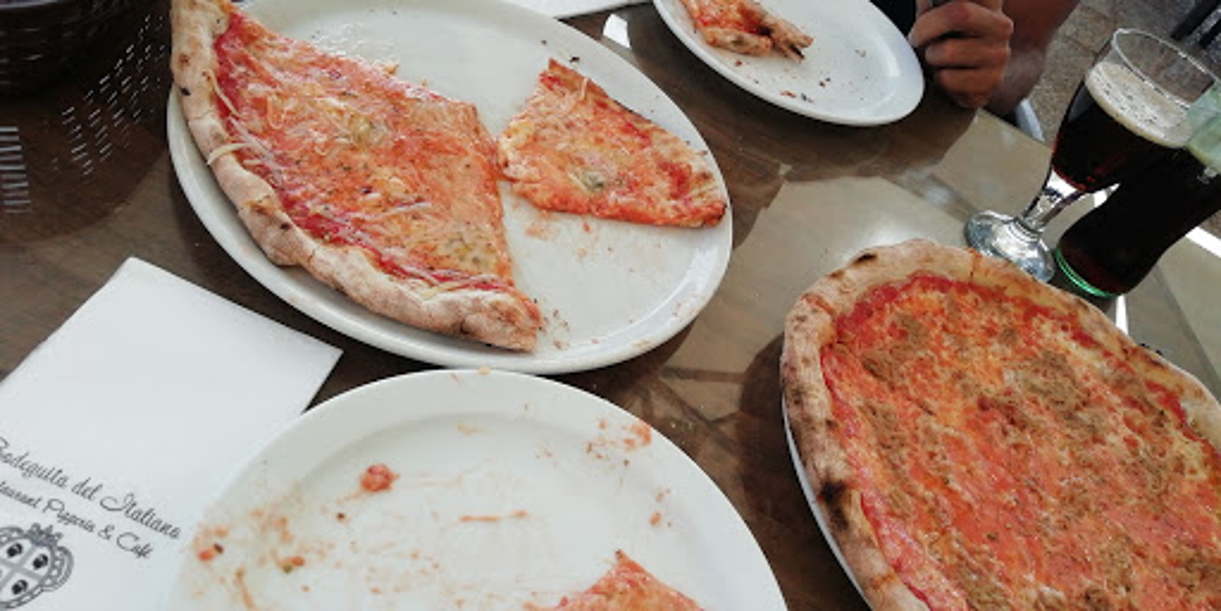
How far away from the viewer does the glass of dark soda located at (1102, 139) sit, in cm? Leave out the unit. 81.2
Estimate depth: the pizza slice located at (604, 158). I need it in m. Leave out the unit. 0.791
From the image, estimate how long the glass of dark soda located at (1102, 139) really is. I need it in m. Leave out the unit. 0.166
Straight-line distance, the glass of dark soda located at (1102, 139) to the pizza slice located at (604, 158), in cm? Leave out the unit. 29.9
